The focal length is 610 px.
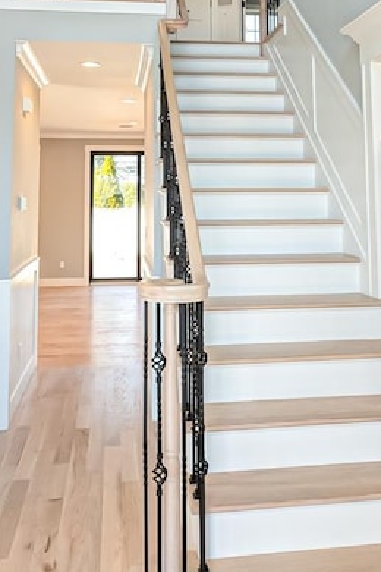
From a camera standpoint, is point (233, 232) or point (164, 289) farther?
point (233, 232)

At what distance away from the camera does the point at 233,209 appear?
3.92 meters

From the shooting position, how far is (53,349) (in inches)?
263

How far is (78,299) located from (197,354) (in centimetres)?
722

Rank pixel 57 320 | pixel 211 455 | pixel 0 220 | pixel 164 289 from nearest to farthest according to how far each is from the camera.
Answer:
pixel 164 289 → pixel 211 455 → pixel 0 220 → pixel 57 320

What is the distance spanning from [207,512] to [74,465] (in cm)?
158

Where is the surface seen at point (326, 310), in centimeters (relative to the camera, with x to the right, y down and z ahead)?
(71, 9, 332)

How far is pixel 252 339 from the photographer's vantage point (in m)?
3.28

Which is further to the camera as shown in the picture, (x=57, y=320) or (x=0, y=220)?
(x=57, y=320)

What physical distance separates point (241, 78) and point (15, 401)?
10.3 feet

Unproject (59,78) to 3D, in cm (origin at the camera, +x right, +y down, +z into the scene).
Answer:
(-126, -198, 556)

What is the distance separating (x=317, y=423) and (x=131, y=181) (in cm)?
868

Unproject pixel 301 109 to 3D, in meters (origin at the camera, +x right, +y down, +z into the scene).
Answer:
(0.84, -1.35, 4.49)

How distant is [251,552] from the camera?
8.54 ft

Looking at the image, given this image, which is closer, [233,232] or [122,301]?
[233,232]

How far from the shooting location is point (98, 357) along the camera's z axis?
20.9 feet

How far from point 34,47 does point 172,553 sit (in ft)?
11.8

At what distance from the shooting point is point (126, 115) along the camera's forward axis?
812 cm

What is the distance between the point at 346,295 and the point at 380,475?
1075 mm

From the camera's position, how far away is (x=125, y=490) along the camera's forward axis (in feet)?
11.7

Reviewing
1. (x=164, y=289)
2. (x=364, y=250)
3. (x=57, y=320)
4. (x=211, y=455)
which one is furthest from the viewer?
(x=57, y=320)

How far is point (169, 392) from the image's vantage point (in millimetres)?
2282

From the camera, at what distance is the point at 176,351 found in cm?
224
